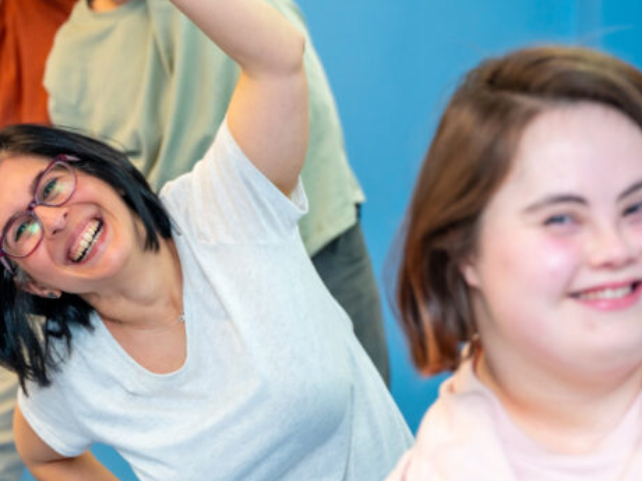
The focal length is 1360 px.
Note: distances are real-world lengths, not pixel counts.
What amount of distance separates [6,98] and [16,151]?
121cm

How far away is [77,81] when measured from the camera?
2.46m

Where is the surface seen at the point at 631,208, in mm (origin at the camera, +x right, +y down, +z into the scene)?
(252, -26, 1112)

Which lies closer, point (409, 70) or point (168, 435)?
point (168, 435)

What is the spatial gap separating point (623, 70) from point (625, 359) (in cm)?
24

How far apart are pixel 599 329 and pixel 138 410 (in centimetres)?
80

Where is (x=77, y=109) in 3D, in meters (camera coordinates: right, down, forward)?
(-0.45, -0.24, 2.48)

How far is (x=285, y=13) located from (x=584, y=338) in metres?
1.30

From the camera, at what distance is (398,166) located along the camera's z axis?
3.67 meters

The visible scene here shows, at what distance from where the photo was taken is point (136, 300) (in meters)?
1.70

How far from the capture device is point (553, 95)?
114cm

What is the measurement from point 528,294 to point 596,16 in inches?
104

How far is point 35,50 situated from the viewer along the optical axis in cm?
280

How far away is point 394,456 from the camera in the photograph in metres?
1.77

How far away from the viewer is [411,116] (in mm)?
3655

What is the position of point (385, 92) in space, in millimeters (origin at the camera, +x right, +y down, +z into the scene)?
(174, -397, 3643)

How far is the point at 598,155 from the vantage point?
3.62ft

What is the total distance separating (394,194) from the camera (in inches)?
146

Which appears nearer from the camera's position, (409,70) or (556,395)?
(556,395)

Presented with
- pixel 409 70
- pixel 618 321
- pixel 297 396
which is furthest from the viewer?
pixel 409 70

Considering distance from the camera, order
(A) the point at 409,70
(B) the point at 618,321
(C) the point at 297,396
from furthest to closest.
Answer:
(A) the point at 409,70 > (C) the point at 297,396 > (B) the point at 618,321

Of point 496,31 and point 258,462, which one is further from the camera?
point 496,31

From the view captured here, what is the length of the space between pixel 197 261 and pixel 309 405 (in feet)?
0.77
